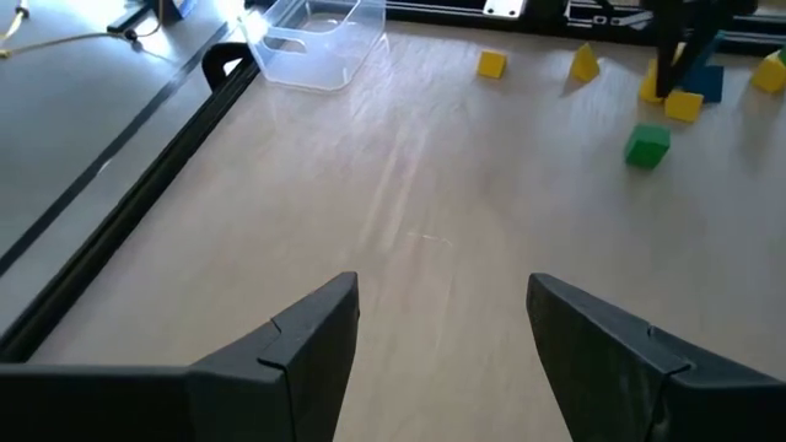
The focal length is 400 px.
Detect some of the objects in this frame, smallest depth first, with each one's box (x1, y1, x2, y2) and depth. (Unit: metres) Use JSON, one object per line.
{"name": "green cube", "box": [625, 124, 671, 169], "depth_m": 0.387}
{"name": "clear plastic container", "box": [239, 0, 386, 91], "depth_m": 0.454}
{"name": "yellow triangular block", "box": [570, 43, 599, 82], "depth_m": 0.481}
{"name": "yellow cube", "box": [478, 50, 506, 79], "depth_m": 0.494}

